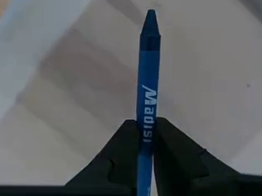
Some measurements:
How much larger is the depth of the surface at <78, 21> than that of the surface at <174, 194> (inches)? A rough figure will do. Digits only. 2
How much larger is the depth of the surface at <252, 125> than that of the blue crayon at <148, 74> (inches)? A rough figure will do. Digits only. 2
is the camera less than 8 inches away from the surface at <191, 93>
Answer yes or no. yes
